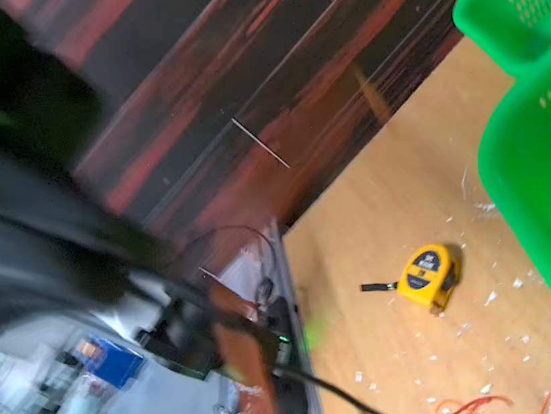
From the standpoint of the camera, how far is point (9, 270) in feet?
0.37

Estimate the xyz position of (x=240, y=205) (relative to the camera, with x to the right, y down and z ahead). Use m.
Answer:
(-0.047, -0.001, 0.840)

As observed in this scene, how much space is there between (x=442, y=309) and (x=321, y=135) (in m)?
0.46

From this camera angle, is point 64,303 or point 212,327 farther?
point 212,327

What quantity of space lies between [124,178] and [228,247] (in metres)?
0.19

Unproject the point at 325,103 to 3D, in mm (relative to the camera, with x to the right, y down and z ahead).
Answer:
(90, -161, 779)

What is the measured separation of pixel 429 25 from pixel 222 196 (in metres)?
0.44

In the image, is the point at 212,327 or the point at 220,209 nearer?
the point at 212,327

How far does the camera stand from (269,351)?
53.5 centimetres

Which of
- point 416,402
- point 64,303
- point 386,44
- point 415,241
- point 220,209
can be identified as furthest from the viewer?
point 220,209

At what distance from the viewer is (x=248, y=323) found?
1.732ft

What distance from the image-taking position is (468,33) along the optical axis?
0.44 metres

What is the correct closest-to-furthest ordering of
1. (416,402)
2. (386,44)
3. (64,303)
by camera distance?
(64,303) < (416,402) < (386,44)

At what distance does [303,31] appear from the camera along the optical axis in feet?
2.41

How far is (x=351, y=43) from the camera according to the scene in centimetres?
74.4

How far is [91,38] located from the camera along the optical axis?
0.72 m

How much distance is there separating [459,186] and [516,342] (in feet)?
0.67

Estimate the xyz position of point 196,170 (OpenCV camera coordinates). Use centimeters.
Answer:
(-11.1, -5.2, 80.9)

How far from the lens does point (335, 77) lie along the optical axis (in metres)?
0.76

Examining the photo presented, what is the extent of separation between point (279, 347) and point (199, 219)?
354 millimetres

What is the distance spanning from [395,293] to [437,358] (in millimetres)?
102

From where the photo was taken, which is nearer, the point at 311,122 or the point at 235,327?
the point at 235,327

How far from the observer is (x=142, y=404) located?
814mm
